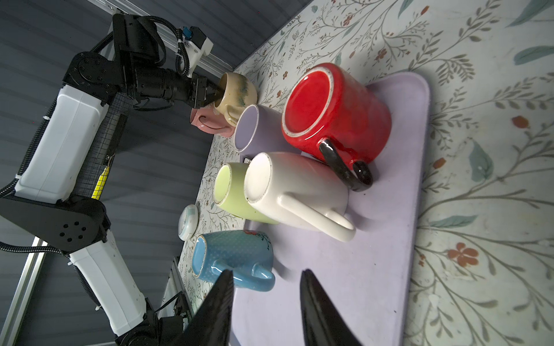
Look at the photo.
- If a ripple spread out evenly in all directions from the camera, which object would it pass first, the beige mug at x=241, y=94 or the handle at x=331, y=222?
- The handle.
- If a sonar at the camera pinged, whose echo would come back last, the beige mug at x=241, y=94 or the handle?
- The beige mug.
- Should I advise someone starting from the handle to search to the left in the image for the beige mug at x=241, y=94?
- Yes.
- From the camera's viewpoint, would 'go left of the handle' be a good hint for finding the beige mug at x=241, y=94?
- Yes.
